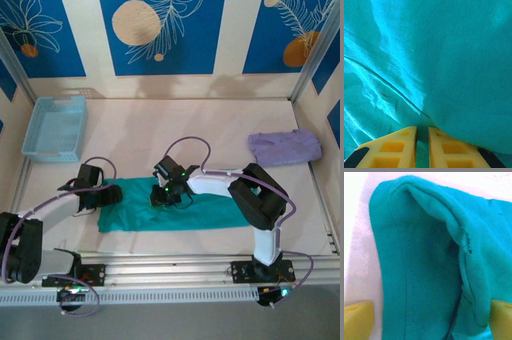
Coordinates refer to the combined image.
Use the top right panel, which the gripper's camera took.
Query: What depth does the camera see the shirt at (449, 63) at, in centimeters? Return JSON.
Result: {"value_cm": 7.3}
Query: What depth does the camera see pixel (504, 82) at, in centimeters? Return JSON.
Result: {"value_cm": 6.9}
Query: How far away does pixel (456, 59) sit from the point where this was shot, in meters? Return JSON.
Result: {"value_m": 0.072}
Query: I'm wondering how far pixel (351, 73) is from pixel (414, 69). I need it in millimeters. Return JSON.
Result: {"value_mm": 71}
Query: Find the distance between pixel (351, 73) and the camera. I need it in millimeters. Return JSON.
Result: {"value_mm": 117}
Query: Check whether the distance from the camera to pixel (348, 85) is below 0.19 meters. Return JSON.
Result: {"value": true}
